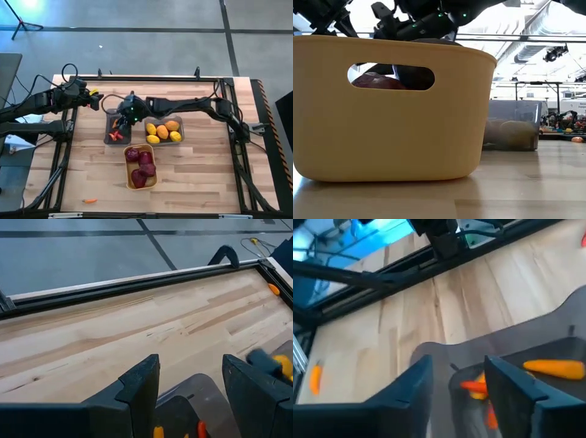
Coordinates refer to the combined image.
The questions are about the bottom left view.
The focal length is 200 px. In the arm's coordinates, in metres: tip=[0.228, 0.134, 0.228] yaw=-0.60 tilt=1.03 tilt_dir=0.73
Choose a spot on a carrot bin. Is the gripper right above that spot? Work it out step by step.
Carrot bin: pixel (186, 401)
Going straight down, the gripper lands at: (121, 432)
Gap right in the picture ≈ 0.105 m
Gap up in the picture ≈ 0.057 m
Picture right, in the arm's axes = (cos(yaw), sin(yaw)) = (cos(-0.60), sin(-0.60)) = (0.825, -0.565)
Picture up, in the arm's axes = (-sin(yaw), cos(yaw)) = (0.565, 0.825)
Move = gap right × picture right + gap up × picture up = 0.105 × (0.825, -0.565) + 0.057 × (0.565, 0.825) = (0.119, -0.012) m
Goal = tip + move = (0.228, 0.134) + (0.119, -0.012) = (0.347, 0.122) m
Distance to move = √(0.119² + (-0.012)²) = 0.120 m
Lined up (within 0.02 m)? 0.120 ≥ 0.02, so no
